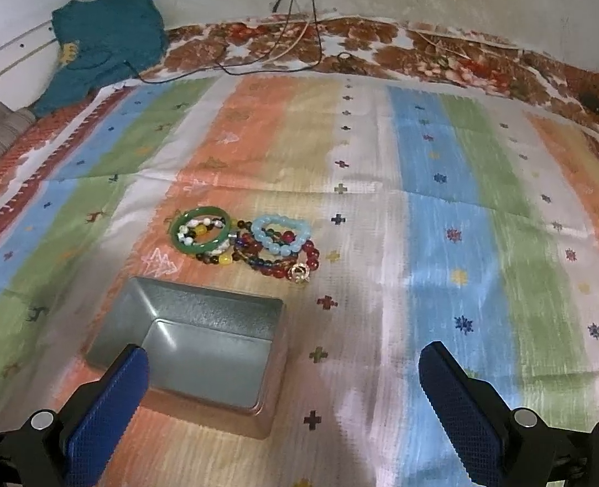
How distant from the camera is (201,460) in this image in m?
0.212

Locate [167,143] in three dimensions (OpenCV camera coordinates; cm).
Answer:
(-21.8, -16.8, 52.1)

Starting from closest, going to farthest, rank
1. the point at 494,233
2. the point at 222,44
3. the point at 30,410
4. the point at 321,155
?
1. the point at 30,410
2. the point at 494,233
3. the point at 321,155
4. the point at 222,44

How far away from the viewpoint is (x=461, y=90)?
2.216 feet

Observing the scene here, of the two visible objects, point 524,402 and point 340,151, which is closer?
point 524,402

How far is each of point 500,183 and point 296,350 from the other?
390 millimetres

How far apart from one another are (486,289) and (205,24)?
3.620ft

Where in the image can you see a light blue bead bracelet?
[281, 234]

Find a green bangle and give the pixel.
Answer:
(202, 227)

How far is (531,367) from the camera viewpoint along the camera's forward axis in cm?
25.7

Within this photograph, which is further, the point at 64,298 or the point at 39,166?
the point at 39,166

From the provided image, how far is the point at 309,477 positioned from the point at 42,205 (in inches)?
21.15

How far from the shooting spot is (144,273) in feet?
1.109

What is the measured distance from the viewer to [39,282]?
32.8cm

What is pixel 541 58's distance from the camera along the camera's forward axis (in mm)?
746

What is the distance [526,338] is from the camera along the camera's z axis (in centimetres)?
27.9

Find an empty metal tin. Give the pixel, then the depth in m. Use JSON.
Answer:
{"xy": [197, 343], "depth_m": 0.285}

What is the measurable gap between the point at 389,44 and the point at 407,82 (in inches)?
8.16

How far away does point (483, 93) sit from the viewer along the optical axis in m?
0.673

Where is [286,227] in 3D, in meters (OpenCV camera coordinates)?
(-0.014, -0.019, 0.387)
